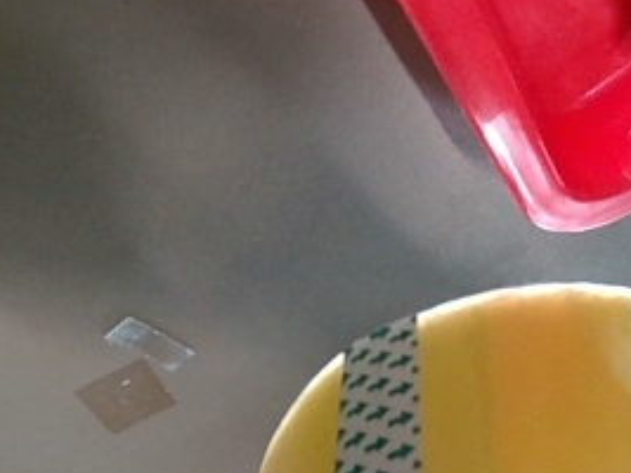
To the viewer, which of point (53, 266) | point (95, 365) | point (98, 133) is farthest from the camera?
point (95, 365)

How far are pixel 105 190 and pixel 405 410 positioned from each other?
12.6 centimetres

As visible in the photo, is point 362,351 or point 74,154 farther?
point 74,154

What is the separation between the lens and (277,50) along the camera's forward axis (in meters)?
0.226

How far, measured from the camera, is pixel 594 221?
0.278 m

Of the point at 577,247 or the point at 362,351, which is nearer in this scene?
the point at 362,351

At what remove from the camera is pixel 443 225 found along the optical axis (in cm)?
29.8

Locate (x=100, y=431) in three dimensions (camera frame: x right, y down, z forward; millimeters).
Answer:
(-71, 64, 299)

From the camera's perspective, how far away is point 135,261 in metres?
0.254

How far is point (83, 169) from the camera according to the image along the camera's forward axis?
0.744 ft

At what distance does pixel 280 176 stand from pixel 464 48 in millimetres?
68

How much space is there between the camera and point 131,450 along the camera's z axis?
0.314m

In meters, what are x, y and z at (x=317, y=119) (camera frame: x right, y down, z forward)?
(0.001, -0.030, 0.246)

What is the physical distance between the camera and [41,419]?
11.16 inches

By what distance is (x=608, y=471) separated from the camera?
0.112 meters

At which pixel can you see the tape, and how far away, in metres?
[599,462], 0.113 metres

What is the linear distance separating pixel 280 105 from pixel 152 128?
3.3 centimetres
